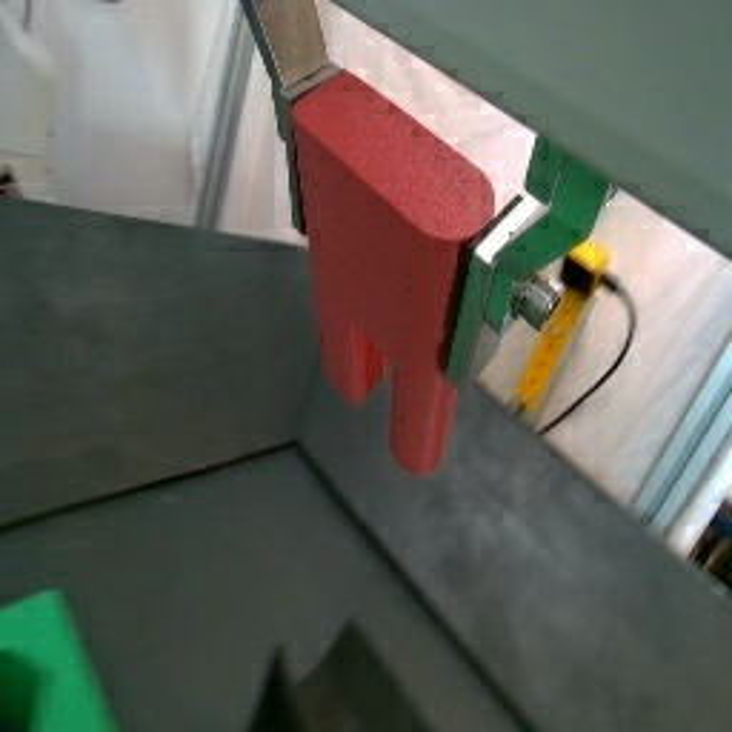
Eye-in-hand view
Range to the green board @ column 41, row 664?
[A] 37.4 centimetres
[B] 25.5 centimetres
B
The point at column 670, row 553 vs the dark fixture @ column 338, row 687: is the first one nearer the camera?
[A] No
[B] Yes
A
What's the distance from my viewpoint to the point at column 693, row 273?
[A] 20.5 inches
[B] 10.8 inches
A
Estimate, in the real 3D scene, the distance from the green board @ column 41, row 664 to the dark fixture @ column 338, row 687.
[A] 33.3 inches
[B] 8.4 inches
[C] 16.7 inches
B
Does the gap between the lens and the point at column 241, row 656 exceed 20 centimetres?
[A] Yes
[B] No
A
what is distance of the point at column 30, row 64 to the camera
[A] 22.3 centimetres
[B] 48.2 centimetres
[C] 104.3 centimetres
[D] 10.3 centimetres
B
